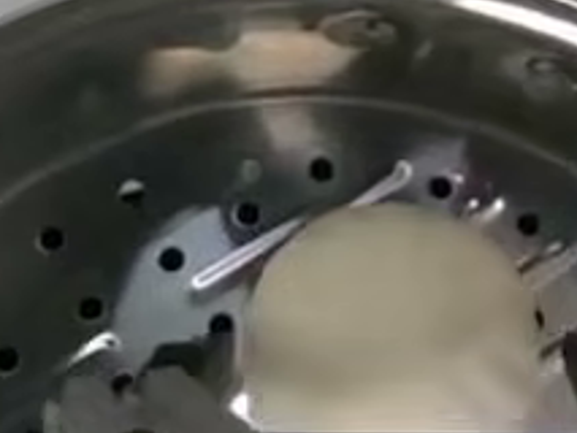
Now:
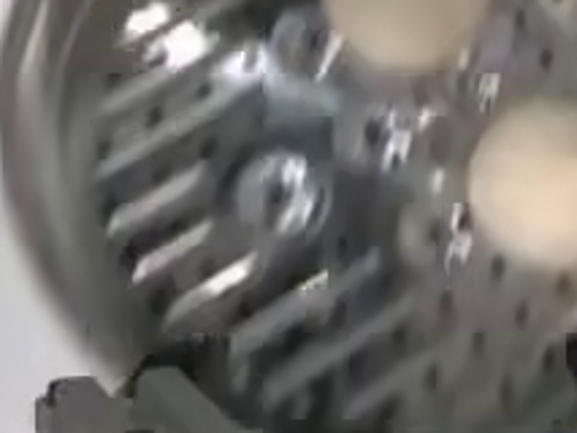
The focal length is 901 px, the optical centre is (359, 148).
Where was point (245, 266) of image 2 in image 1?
out of view
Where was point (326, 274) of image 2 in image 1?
out of view
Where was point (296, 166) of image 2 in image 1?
out of view
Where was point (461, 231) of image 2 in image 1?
out of view
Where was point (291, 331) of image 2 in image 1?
out of view
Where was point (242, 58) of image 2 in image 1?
out of view
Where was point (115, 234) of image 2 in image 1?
out of view
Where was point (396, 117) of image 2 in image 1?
out of view
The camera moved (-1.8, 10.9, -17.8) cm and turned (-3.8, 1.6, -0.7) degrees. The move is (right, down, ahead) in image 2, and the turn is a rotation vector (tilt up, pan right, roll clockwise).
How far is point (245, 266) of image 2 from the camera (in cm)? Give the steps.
In image 1: out of view, so can't triangulate
Estimated depth ≈ 38.2 cm
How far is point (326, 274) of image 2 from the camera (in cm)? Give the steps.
In image 1: out of view, so can't triangulate
Estimated depth ≈ 38.7 cm
